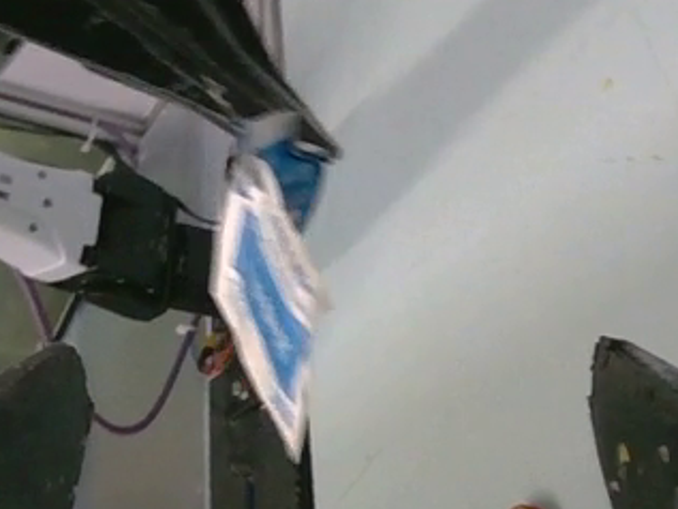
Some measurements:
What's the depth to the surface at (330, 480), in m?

Estimated at 0.549 metres.

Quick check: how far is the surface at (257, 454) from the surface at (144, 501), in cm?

20.7 centimetres or so.

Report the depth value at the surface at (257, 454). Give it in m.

The camera is 0.625 metres from the surface at (257, 454).

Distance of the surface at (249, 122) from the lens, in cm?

Roughly 21.6 centimetres from the viewpoint.

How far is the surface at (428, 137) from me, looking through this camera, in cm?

Estimated at 53.7 centimetres.

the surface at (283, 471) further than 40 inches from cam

No

